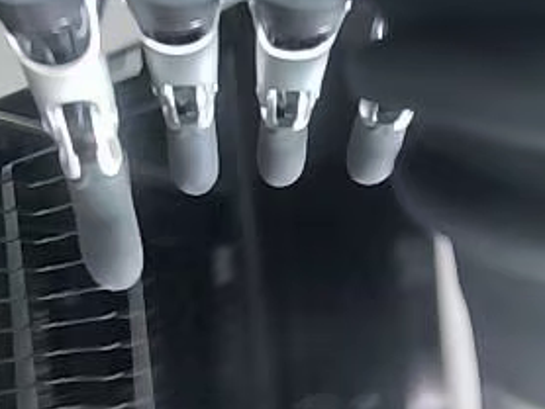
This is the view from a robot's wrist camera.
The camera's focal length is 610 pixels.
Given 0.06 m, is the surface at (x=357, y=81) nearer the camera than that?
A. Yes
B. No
B
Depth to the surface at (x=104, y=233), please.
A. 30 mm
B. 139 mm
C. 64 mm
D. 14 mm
B
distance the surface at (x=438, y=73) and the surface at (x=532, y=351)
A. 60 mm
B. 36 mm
B
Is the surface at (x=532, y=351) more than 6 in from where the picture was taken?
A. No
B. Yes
A
